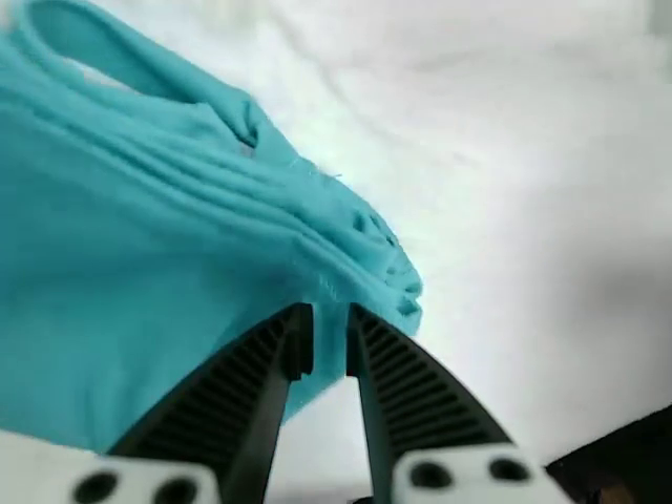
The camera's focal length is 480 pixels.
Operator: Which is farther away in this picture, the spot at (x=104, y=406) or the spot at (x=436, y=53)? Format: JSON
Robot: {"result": "spot at (x=104, y=406)"}
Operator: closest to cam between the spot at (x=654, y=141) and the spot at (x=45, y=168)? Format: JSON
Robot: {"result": "spot at (x=45, y=168)"}
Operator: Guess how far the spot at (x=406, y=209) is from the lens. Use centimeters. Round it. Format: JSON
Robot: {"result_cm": 16}
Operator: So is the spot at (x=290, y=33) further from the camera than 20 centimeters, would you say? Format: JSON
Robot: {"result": false}
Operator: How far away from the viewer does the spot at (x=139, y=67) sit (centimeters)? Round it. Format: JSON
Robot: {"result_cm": 11}
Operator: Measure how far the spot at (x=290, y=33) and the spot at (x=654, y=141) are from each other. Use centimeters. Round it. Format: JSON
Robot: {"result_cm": 11}
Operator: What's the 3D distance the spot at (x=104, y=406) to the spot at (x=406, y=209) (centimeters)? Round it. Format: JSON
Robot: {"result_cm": 12}
